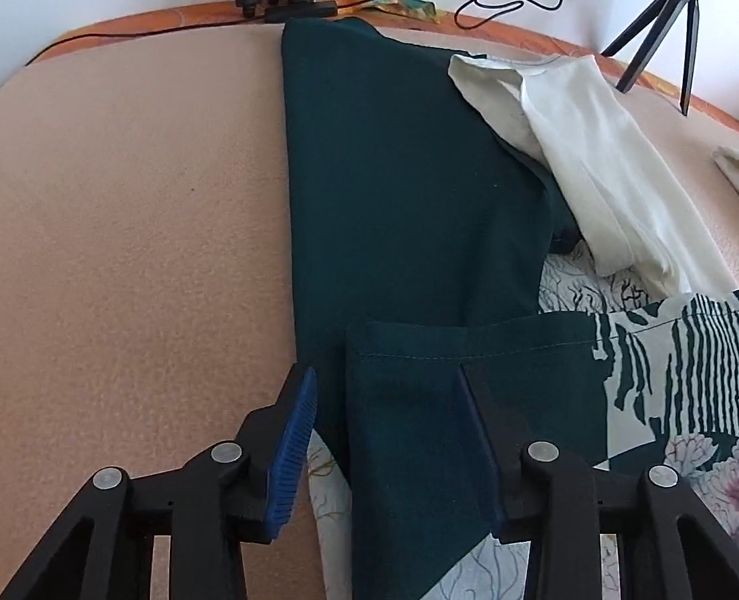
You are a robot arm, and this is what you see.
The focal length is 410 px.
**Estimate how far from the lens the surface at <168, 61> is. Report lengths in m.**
It's roughly 0.259 metres from the lens.

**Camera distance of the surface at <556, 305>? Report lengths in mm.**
The depth is 169 millimetres.

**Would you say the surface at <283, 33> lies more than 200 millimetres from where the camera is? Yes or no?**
Yes

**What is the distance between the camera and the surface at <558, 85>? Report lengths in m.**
0.294 metres, roughly.

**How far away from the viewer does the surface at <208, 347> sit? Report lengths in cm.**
I'd estimate 14.6 centimetres.

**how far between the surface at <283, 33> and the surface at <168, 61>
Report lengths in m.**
About 0.096 metres.

